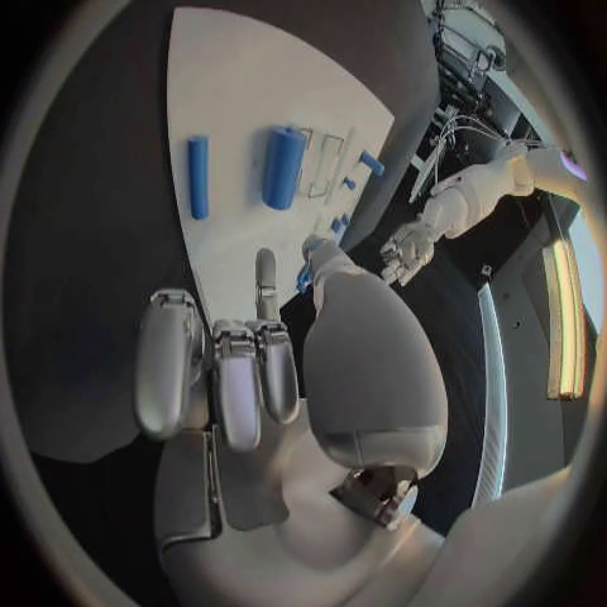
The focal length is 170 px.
the cylinder at column 283, row 166 vs the spot at pixel column 445, row 273 nearer: cylinder at column 283, row 166
the spot at pixel column 421, row 258 z-depth (inches): 13.3
the spot at pixel column 282, row 281 camera range (inches): 13.3
distant one of the spot at pixel column 295, row 125, the spot at pixel column 292, row 259: spot at pixel column 292, row 259
the spot at pixel column 202, row 192-the spot at pixel column 396, row 129 closer to camera: spot at pixel column 202, row 192
